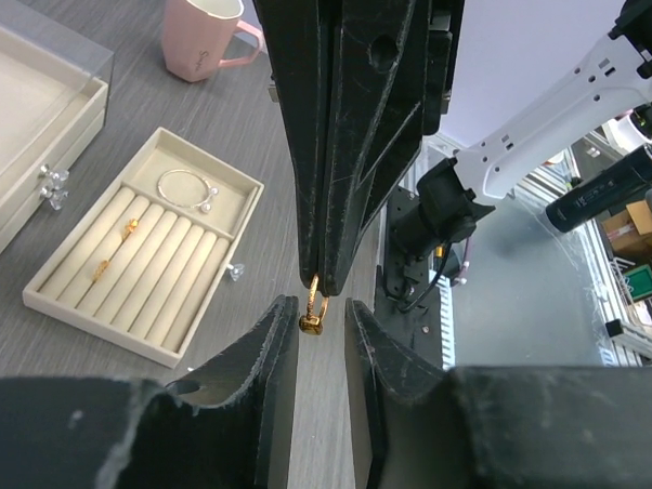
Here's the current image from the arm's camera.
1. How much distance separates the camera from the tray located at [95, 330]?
35.0 centimetres
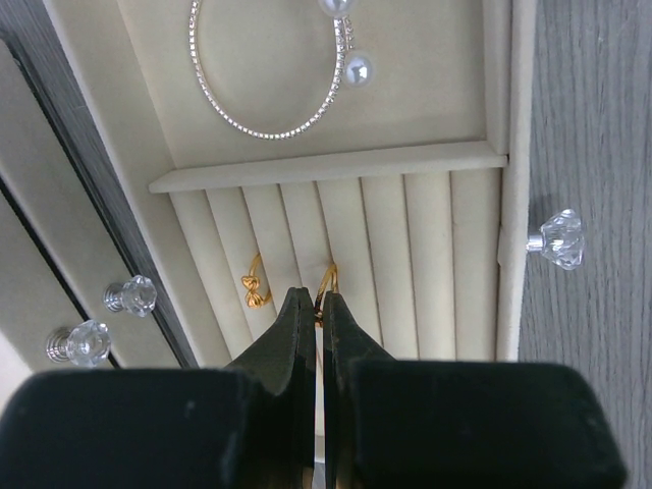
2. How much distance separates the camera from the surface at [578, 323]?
15.6 centimetres
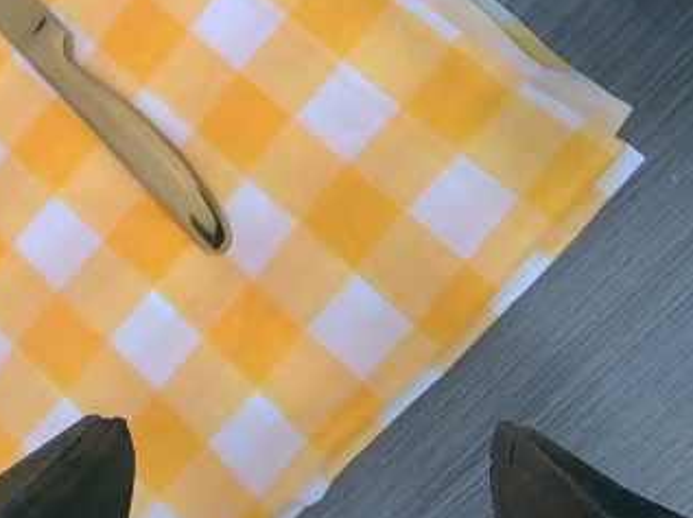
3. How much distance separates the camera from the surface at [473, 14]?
28.5 centimetres
